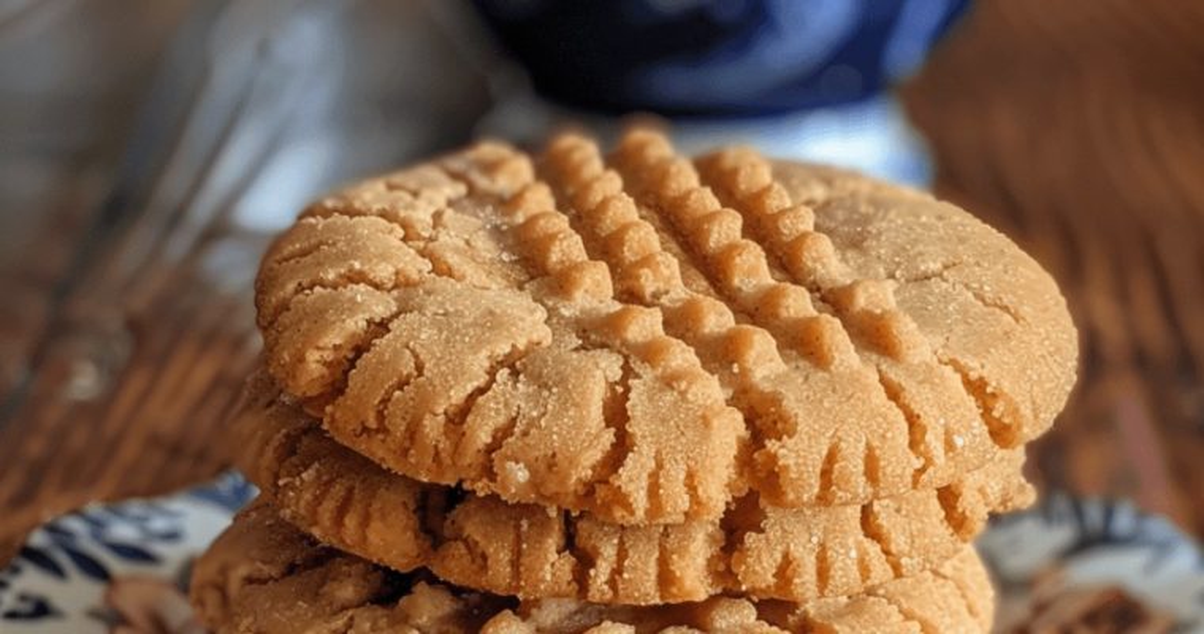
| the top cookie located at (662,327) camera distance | 220 millimeters |
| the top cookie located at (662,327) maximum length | 74 millimeters |
